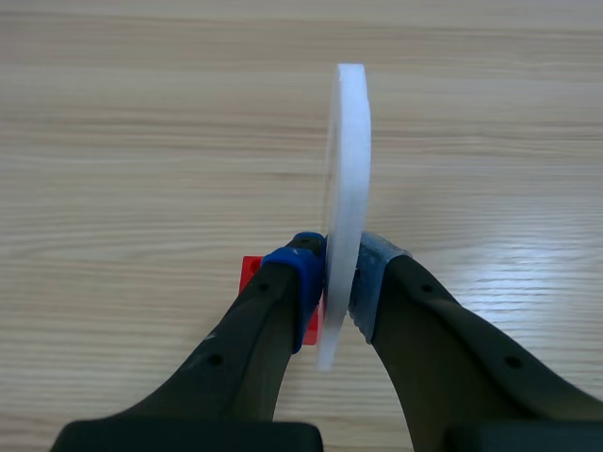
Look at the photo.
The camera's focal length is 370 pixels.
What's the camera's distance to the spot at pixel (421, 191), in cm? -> 23 cm
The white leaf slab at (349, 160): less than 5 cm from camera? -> no
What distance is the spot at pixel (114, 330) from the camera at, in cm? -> 18 cm
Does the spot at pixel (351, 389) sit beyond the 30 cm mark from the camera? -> no
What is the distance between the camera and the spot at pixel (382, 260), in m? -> 0.12 m
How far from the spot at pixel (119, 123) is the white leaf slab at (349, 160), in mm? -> 213 mm
